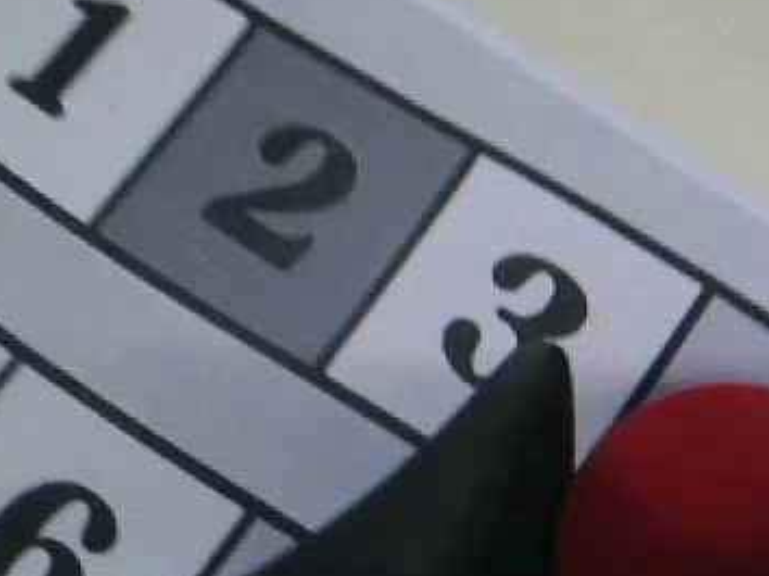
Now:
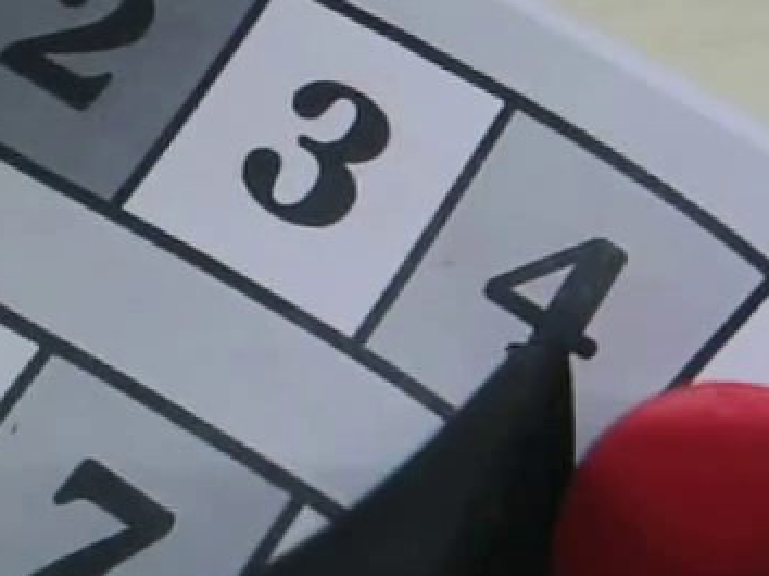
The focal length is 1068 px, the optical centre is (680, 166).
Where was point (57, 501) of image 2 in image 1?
out of view
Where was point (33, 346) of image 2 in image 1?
[243, 510]
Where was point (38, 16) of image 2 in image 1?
[239, 172]
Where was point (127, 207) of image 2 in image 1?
[329, 372]
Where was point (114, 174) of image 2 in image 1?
[317, 339]
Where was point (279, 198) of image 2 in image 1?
[474, 373]
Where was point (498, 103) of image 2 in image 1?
[686, 285]
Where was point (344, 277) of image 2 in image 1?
hidden
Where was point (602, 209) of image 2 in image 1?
out of view
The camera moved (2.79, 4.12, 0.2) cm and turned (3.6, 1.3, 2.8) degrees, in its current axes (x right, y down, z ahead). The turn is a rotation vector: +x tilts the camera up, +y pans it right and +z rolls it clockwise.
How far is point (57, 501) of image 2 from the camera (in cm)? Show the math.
Match in image 1: out of view, so can't triangulate
Estimated depth ≈ 15.7 cm
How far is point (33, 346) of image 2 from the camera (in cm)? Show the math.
Match in image 1: (243, 510)
Lens distortion: too large to triangulate
Estimated depth ≈ 16.4 cm
